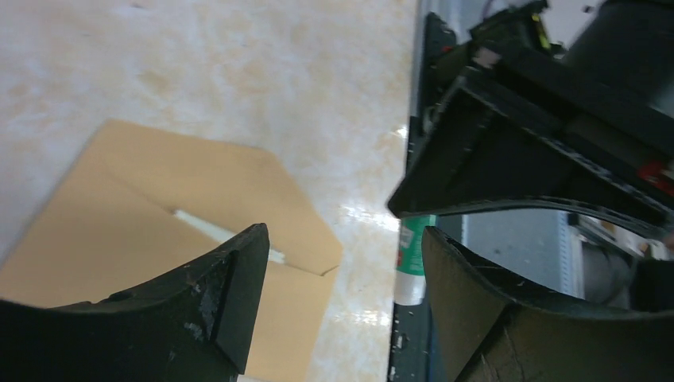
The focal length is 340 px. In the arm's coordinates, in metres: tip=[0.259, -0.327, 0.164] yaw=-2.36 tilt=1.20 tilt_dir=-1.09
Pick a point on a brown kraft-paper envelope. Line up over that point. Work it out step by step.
Brown kraft-paper envelope: pixel (106, 239)
Where the gripper would land: (226, 252)
Gap right in the picture ≈ -0.079 m
Gap up in the picture ≈ 0.005 m
Picture right, in the arm's axes = (cos(yaw), sin(yaw)) = (cos(-2.36), sin(-2.36)) = (-0.710, -0.704)
Picture up, in the arm's axes = (-sin(yaw), cos(yaw)) = (0.704, -0.710)
Move = gap right × picture right + gap up × picture up = -0.079 × (-0.710, -0.704) + 0.005 × (0.704, -0.710) = (0.060, 0.052) m
Goal = tip + move = (0.259, -0.327) + (0.060, 0.052) = (0.319, -0.275) m
Length of the move = √(0.060² + 0.052²) = 0.079 m
Lined up to begin with (within 0.02 m)? 0.079 ≥ 0.02, so no
